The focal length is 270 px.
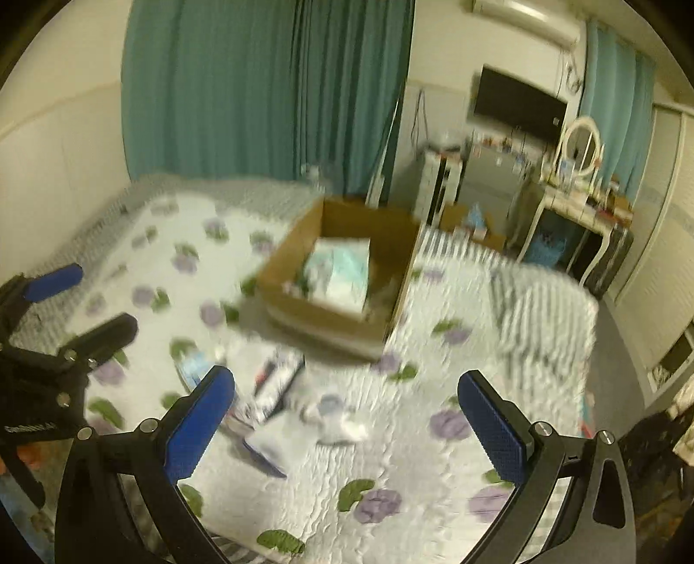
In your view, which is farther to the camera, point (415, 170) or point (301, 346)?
point (415, 170)

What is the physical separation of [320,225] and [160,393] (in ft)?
1.268

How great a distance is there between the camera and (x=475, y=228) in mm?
1451

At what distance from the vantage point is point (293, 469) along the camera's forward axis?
0.220 m

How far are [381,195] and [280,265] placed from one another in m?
2.040

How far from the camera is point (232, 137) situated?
4.651 feet

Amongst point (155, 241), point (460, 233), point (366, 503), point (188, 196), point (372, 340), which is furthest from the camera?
point (460, 233)

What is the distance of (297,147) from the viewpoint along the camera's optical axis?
2162 mm

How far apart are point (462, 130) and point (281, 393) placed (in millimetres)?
2150

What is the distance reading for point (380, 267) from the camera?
492 mm

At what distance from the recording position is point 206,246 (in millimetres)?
457

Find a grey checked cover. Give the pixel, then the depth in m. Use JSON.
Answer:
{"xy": [544, 295], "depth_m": 0.364}

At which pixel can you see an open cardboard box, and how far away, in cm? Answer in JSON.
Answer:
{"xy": [343, 278], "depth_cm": 40.1}

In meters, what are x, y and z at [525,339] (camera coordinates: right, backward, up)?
(0.264, -0.326, -0.082)

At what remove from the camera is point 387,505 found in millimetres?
182

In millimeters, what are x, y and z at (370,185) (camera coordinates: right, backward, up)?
(197, -2137, 805)

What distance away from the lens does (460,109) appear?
5.271ft

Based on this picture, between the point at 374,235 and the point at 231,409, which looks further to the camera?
the point at 374,235

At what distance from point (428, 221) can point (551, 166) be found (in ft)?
3.715
